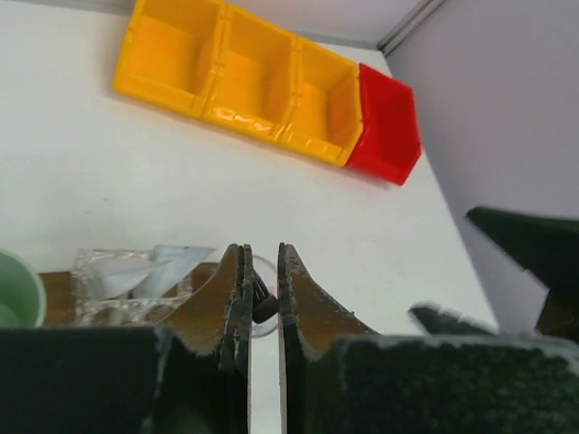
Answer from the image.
I'm wondering how far pixel (84, 28) is from pixel (463, 142). [mm] Digits only. 690
What's the extra depth of pixel (463, 142) beyond pixel (145, 9)? [mm] Digits only. 234
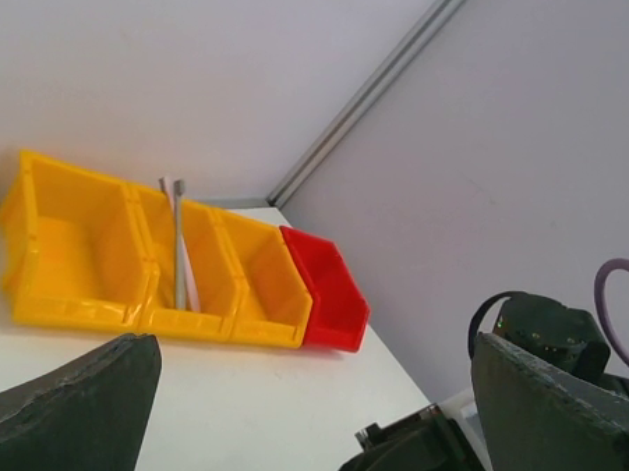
I'm wondering how far pixel (502, 406) is from pixel (301, 24). [mm] Digits only. 675
What's the extra depth of pixel (301, 24) beyond pixel (77, 101)? [mm] Digits only. 147
